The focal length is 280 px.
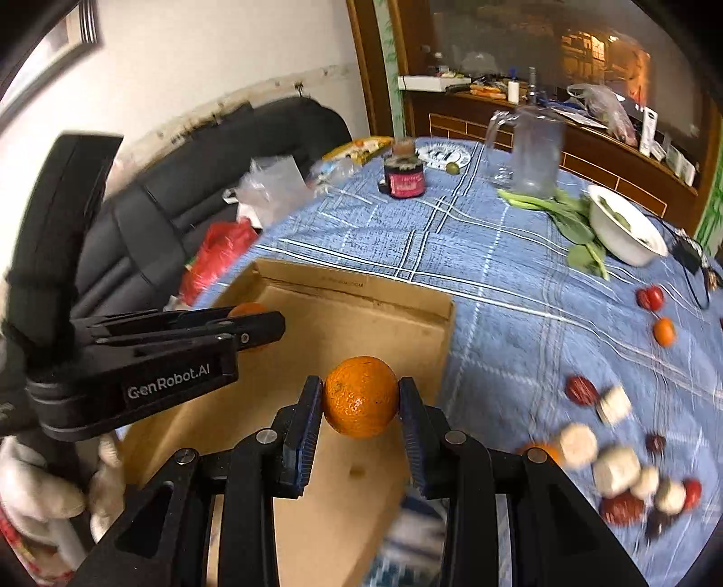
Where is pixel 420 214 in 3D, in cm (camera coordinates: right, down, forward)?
(8.0, -12.3, 32.9)

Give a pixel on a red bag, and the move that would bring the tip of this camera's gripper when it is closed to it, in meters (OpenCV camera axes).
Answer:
(222, 253), offset (-0.333, -0.180, 0.488)

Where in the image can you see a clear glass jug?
(533, 154)

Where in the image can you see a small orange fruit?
[556, 454]

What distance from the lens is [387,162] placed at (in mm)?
355

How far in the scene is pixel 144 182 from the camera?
2.272 feet

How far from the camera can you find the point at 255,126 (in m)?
0.87

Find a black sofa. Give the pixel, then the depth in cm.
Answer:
[190, 181], 78.8 cm

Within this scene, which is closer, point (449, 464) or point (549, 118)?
point (449, 464)

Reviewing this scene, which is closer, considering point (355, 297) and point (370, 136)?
point (355, 297)

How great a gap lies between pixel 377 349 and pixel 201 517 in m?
0.18

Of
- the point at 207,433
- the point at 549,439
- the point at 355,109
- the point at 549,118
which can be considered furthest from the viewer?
the point at 355,109

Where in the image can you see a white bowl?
(628,230)

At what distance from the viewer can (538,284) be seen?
23.9 centimetres

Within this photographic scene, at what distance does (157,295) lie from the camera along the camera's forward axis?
800 mm

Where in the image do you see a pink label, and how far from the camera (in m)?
[403, 179], 0.352 m

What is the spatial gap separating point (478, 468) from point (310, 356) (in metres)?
0.18

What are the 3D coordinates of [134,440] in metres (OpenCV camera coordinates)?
(-0.192, 0.112, 0.163)

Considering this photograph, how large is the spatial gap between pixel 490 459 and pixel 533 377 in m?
0.16

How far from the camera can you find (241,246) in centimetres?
65.8

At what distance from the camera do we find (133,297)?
74.6 cm

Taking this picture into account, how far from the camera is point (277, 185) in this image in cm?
65.3

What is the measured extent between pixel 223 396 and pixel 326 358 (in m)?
0.10
